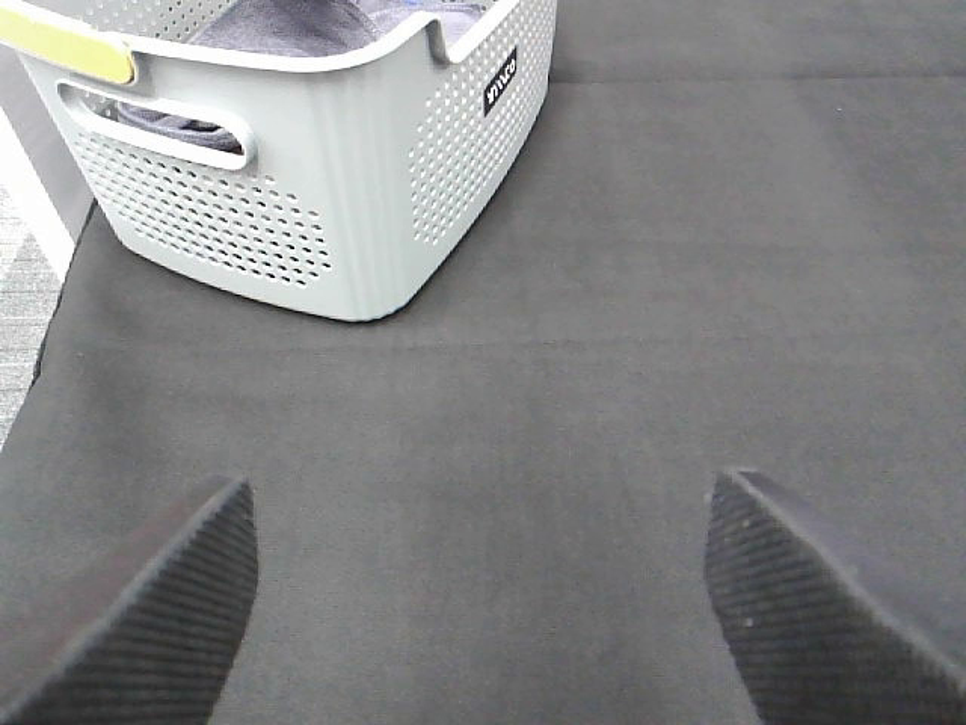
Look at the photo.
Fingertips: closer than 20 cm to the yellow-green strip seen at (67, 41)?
no
